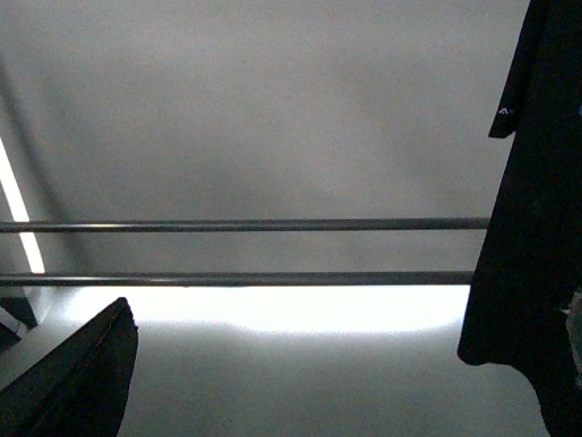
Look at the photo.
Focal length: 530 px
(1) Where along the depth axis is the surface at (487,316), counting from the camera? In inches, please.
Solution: It's 33.8 inches away.
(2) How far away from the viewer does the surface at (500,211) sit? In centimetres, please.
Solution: 76.1 centimetres from the camera.
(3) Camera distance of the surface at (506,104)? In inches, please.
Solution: The surface at (506,104) sits about 27.9 inches away.
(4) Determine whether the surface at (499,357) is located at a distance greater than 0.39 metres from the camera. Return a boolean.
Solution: true
